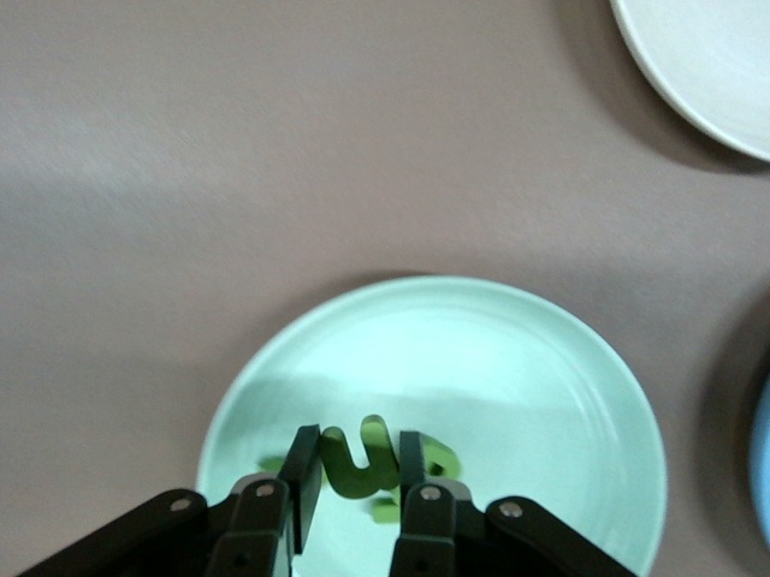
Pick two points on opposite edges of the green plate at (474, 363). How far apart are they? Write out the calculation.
True span ≈ 17.9 cm
Edge pixels: (241, 373), (660, 444)
Apparent span = √((660 - 241)² + (444 - 373)²) = 425 px
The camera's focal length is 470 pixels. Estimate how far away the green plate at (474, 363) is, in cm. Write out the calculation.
Distance from the camera = focal length · true span / apparent span = 470 · 17.9 / 425 = 19.8 cm
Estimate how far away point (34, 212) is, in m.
0.198
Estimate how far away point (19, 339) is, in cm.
20.5
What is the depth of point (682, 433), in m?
0.226
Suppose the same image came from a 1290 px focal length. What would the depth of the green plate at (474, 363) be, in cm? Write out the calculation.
Distance from the camera = focal length · true span / apparent span = 1290 · 17.9 / 425 = 54.3 cm
